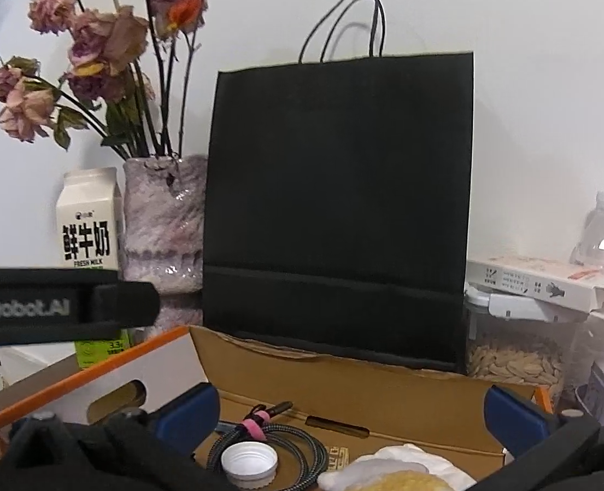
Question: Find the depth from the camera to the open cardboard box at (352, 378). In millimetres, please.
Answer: I'd estimate 315 millimetres.

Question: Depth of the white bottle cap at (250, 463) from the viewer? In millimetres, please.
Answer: The camera is 252 millimetres from the white bottle cap at (250, 463).

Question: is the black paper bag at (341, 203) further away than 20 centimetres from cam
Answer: yep

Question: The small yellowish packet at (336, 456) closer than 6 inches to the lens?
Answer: nope

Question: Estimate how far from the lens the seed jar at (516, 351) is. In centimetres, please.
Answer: 31.3 centimetres.

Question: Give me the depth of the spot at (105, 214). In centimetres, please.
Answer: Depth: 41.7 centimetres.

